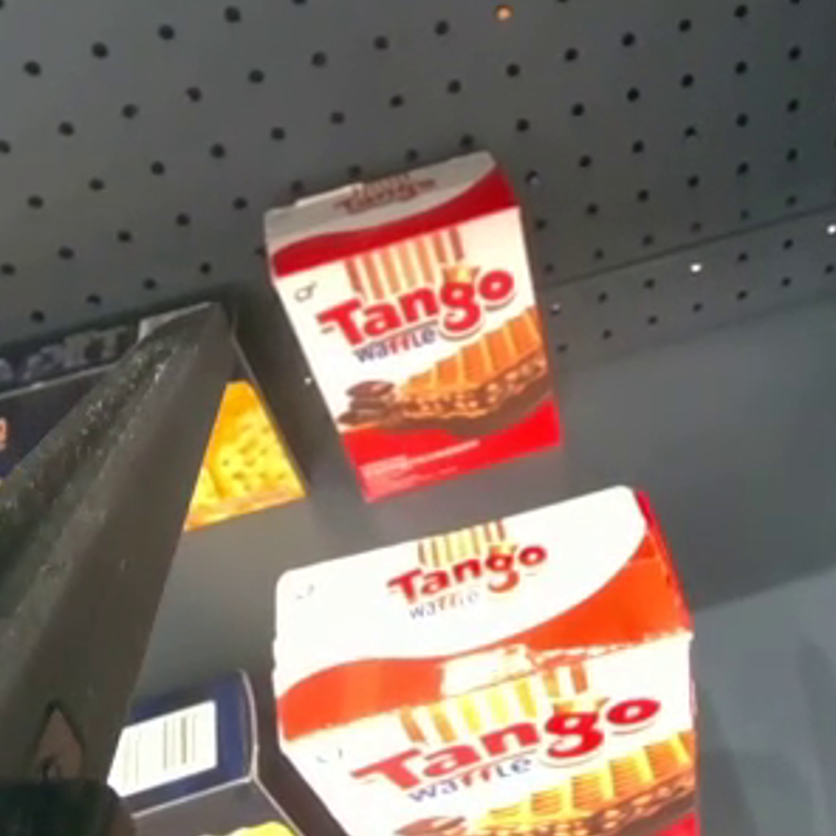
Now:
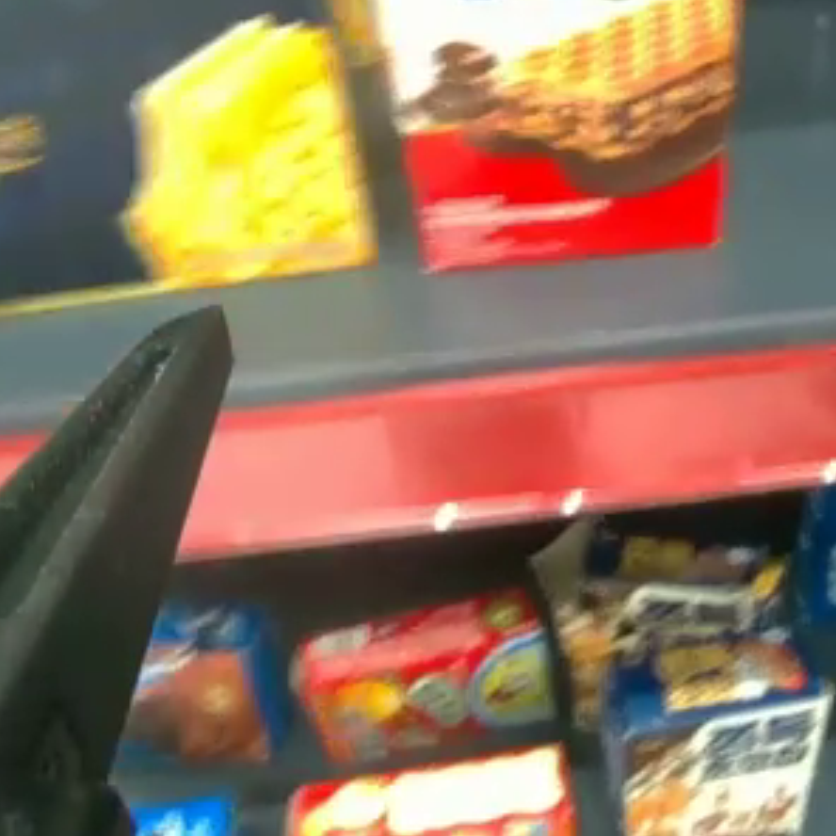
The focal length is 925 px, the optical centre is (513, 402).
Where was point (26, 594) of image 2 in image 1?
on the gripper
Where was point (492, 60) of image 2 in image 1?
[457, 824]
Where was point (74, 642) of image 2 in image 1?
on the gripper
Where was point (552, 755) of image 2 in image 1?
out of view
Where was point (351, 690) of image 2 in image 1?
out of view
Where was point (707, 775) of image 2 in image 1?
out of view
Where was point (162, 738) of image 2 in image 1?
out of view
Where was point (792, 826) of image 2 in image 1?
out of view
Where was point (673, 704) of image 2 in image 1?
out of view
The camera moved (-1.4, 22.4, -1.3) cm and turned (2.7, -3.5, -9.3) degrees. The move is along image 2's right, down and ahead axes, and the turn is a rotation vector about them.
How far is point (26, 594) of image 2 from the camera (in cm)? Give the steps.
Same point in image 1: it moves with the camera, so can't triangulate
Depth by eye ≈ 7.8 cm
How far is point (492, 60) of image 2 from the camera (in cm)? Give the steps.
Same point in image 1: (457, 824)
Lens distortion: small
Corrected for the turn = (457, 824) rotated by (-2.7, 3.5, 9.3) degrees = (440, 865)
Shift in y = 865 − 60 = 805 px
Pixels from centre = 865 − 402 = 463 px
Depth = (focal length × move down − pixels from centre × move ahead) / shift = (925 × 22.4 − 463 × (-1.3)) / 805 = (20720 − (-601.9)) / 805 = 21321.9 / 805 = 26.5 cm
